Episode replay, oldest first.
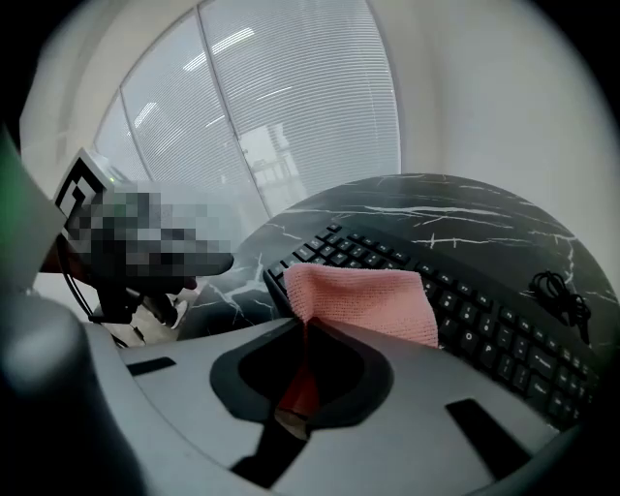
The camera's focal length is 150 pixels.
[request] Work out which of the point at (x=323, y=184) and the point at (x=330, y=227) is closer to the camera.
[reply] That would be the point at (x=330, y=227).
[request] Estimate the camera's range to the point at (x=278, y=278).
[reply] Somewhere near 0.165 m.
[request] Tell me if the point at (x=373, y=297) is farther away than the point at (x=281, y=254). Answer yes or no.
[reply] no
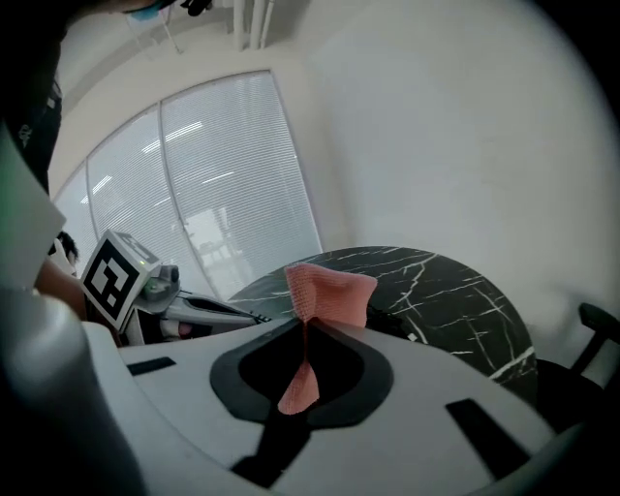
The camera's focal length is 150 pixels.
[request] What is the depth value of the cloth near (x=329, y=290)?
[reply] 0.114 m.
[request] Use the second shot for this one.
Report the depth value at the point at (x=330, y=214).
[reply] It's 1.307 m away.
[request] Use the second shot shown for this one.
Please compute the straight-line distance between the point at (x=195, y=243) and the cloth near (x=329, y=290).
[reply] They're about 1.350 m apart.
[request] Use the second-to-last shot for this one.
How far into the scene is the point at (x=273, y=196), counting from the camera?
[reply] It's 1.122 m away.
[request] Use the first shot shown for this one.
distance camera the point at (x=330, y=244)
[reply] It's about 0.180 m away.
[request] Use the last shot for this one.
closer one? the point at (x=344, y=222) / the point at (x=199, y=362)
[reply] The point at (x=199, y=362), by the look of it.
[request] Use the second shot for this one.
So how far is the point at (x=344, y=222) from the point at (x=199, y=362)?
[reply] They're about 1.380 m apart.
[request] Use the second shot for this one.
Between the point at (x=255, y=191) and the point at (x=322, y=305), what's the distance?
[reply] About 1.205 m.
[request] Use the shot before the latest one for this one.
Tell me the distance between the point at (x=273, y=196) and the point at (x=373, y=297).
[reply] About 1.153 m apart.
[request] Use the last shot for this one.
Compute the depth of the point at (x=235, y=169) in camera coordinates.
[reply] Depth: 1.022 m.
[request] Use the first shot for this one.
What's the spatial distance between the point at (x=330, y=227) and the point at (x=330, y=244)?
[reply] Roughly 0.036 m.
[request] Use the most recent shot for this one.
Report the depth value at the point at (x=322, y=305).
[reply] Close to 0.110 m.
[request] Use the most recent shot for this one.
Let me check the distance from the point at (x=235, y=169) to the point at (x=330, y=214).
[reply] Roughly 0.899 m in a straight line.
